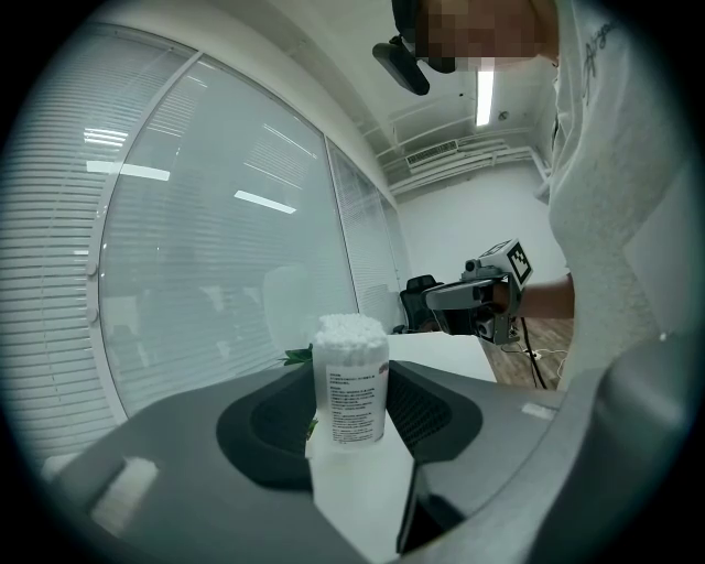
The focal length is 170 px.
The distance from the camera to the surface at (290, 262) is 2.1 ft.
The distance of the surface at (372, 194) from the surface at (358, 198) is about 1.8 ft.
From the viewpoint of this photo, the surface at (372, 194) is 6.0 ft away.
In this image, the depth of the surface at (358, 198) is roughly 4.6 ft.
Along the camera's viewing axis, the surface at (398, 292) is 6.1 ft out.
